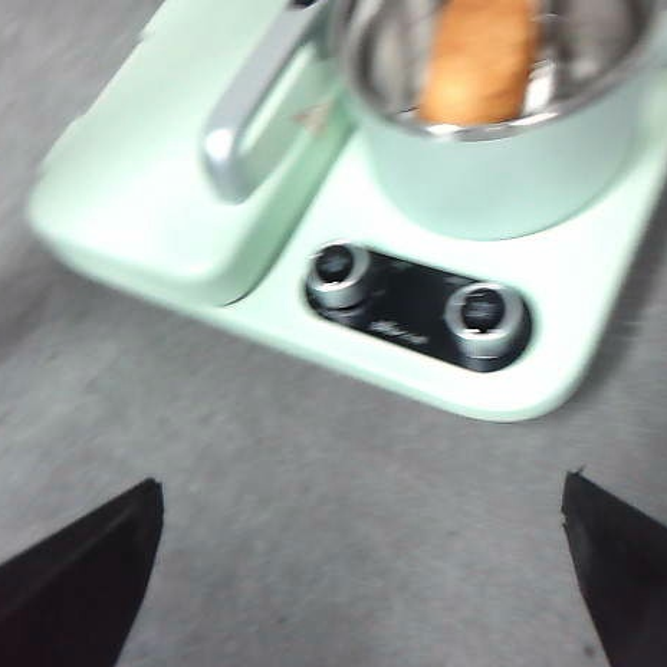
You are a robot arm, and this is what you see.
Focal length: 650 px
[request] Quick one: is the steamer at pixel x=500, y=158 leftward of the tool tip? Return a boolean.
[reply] false
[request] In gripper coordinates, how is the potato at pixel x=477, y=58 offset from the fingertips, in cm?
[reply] right: 5.3 cm / up: 8.6 cm / forward: 22.5 cm
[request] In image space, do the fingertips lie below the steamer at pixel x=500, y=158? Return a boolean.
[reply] true
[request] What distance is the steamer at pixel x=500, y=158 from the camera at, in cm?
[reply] 29.4 cm
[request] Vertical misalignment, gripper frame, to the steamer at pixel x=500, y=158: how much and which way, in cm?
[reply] up: 4.4 cm
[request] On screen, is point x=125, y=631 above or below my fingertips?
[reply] below
